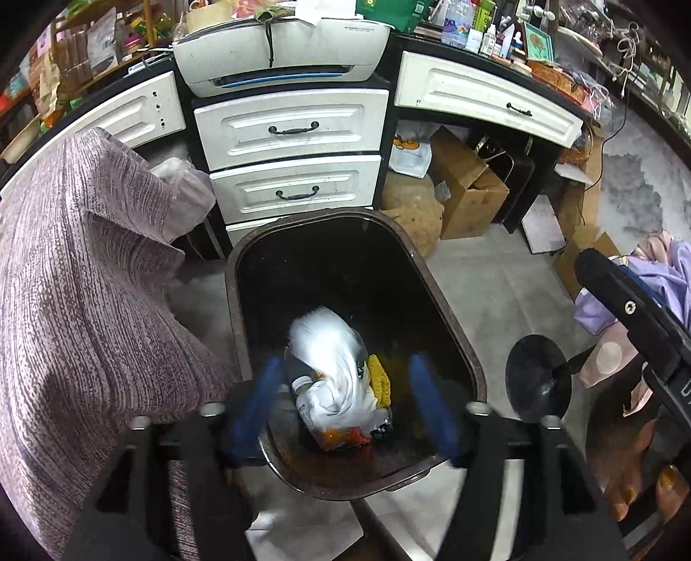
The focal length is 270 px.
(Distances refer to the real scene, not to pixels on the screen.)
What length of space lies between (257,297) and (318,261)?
0.325 feet

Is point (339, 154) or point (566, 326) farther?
point (566, 326)

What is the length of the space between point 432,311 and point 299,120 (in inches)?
19.32

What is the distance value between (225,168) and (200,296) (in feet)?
1.494

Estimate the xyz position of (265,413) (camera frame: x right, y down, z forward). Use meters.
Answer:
(-0.032, 0.048, 0.092)

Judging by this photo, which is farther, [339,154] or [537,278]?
[537,278]

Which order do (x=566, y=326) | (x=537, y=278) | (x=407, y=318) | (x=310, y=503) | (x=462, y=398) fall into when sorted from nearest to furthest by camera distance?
(x=462, y=398) → (x=407, y=318) → (x=310, y=503) → (x=566, y=326) → (x=537, y=278)

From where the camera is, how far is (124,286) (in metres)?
0.127

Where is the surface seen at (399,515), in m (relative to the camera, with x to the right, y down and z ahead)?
(0.145, 0.620, 0.521)

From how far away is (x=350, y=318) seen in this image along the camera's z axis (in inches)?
21.05

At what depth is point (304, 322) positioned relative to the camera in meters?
0.460

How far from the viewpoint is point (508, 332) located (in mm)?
844

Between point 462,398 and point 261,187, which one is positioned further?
point 261,187

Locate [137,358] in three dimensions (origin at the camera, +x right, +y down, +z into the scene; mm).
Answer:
(-124, 41, 118)

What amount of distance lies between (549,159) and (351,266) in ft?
3.465

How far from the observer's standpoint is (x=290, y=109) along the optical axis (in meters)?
0.461

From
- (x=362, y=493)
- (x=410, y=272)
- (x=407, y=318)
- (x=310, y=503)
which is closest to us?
(x=362, y=493)

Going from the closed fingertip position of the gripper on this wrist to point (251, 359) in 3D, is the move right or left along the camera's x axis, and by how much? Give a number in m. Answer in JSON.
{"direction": "left", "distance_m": 0.085}

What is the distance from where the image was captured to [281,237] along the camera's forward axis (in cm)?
31.3

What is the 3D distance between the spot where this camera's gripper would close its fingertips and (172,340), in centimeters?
13.4

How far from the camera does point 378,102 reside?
0.484 meters

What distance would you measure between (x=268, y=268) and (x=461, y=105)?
0.618m

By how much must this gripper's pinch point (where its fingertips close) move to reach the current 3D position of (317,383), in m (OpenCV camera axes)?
(-0.051, 0.130, 0.313)

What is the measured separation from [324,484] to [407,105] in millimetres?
698

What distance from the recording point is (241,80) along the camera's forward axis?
36.5cm

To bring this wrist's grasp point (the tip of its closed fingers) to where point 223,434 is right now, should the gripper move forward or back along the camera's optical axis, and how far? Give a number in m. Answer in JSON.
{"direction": "back", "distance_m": 0.062}

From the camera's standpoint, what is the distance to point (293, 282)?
389 millimetres
